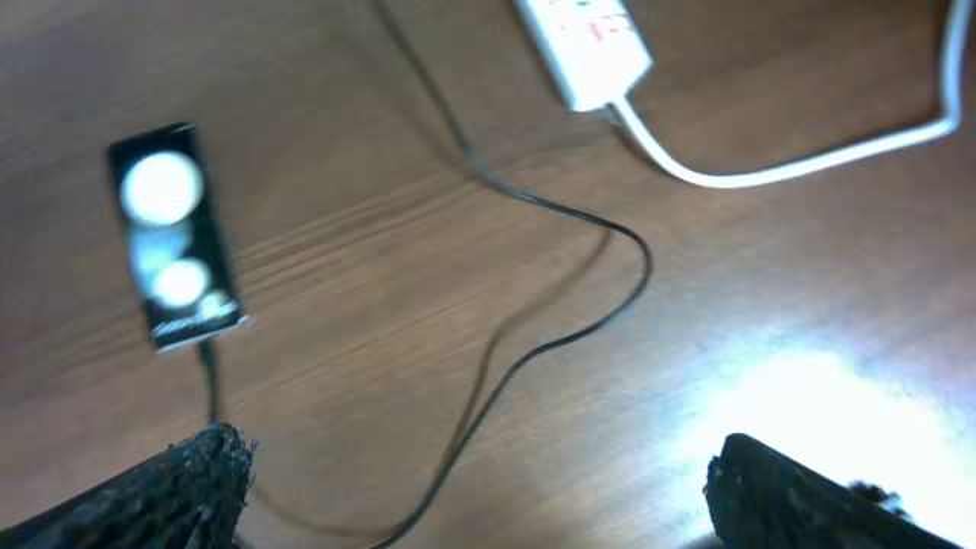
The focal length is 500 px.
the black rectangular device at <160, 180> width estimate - 6.8 cm
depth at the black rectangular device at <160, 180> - 37.7 cm
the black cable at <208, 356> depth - 36.5 cm
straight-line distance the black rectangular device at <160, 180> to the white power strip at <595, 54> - 34.4 cm
